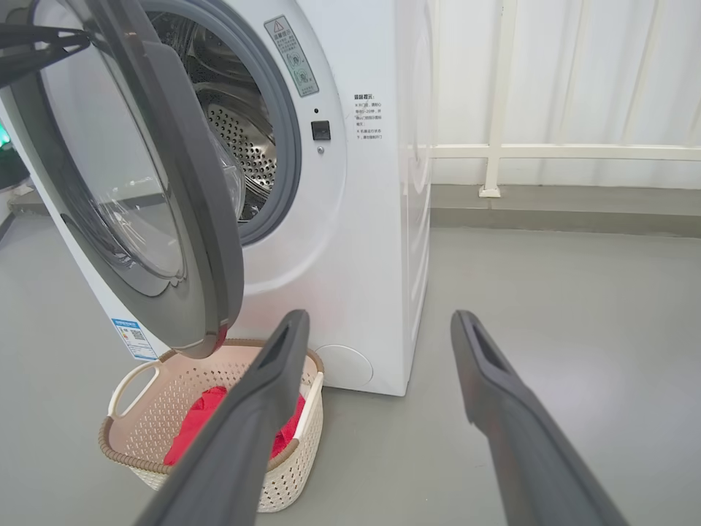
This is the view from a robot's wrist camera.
Estimate how far from the lens pixel x=636, y=256 is. Tell me briefly.
Answer:
Approximately 102.3 cm.
From where this photo was taken, how far away is pixel x=228, y=112? Tell me briefly.
Answer:
It's roughly 88.3 cm from the lens.
Is pixel x=610, y=463 more in the foreground than pixel x=459, y=120? Reply YES or NO.
Answer:
YES
What distance is there between pixel x=405, y=119 and pixel x=282, y=387? Tell me briefly.
Answer:
That's roughly 43.0 cm.
Pixel x=282, y=387 or pixel x=405, y=119, which one's closer? Tell me briefly.
Answer:
Pretty sure it's pixel x=282, y=387.
